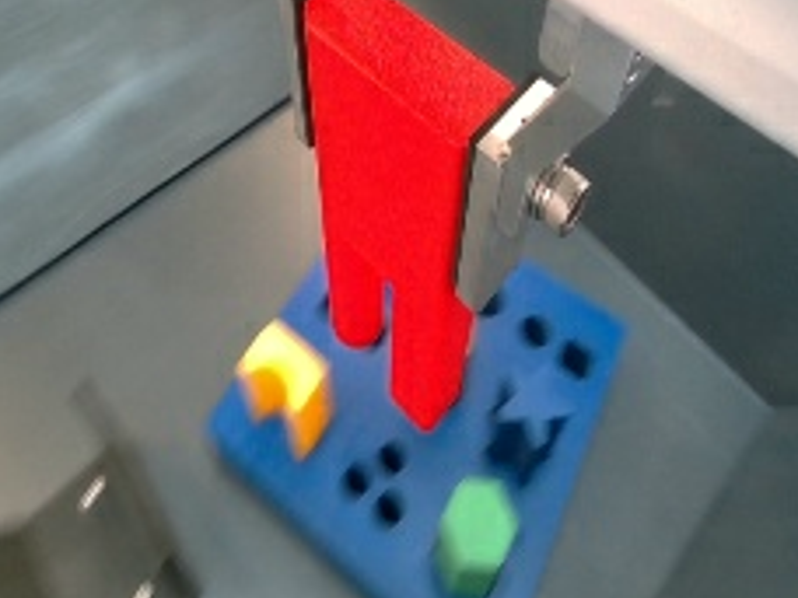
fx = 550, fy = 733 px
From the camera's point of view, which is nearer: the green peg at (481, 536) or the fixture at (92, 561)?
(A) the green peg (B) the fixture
(A)
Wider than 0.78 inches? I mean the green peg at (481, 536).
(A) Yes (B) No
(A)
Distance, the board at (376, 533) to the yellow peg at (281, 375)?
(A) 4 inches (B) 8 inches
(A)
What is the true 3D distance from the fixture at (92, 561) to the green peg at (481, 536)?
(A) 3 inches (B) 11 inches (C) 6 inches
(B)
